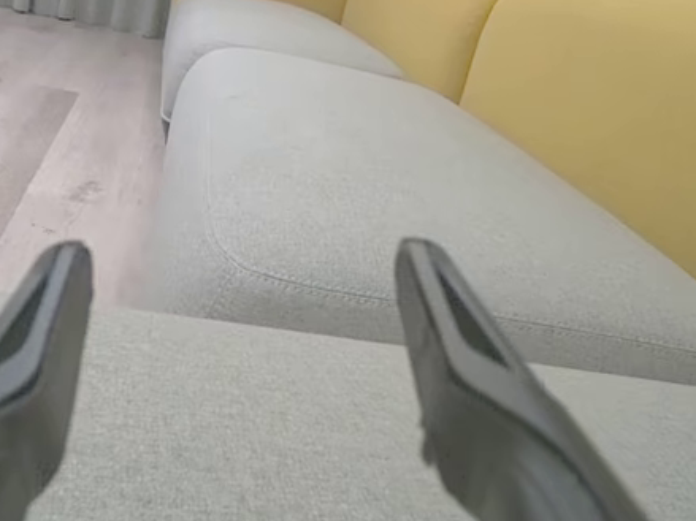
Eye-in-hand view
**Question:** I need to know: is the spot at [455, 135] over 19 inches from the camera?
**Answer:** Yes

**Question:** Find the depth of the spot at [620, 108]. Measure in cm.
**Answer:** 116.6 centimetres

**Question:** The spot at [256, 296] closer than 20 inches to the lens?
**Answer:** No

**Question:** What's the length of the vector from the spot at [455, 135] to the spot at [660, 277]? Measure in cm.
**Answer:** 43.7 centimetres

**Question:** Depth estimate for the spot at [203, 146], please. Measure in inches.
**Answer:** 36.1 inches

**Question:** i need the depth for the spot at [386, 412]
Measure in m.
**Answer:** 0.388 metres

